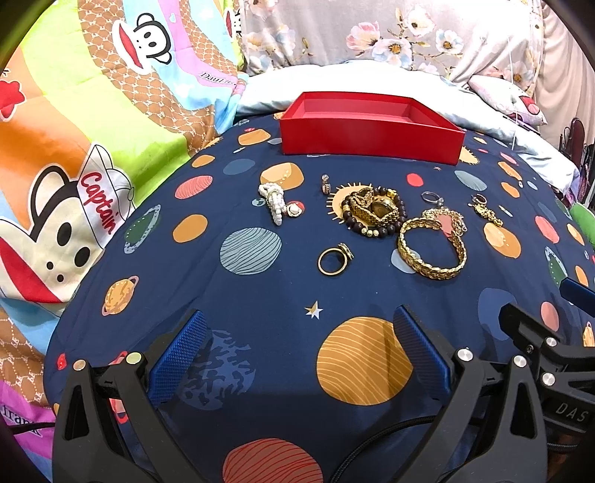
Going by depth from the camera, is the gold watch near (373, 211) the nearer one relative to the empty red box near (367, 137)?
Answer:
yes
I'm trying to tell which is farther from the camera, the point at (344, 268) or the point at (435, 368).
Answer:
point at (344, 268)
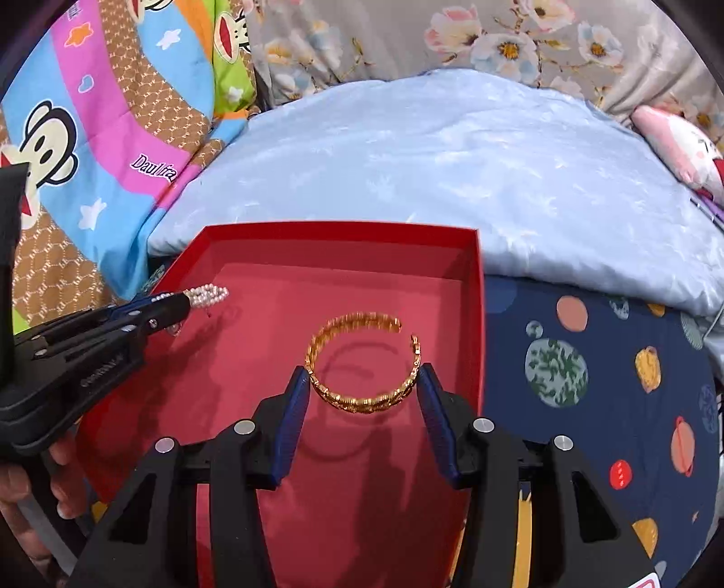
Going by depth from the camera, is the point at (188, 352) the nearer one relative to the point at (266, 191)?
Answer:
yes
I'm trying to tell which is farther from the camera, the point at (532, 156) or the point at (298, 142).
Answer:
point at (298, 142)
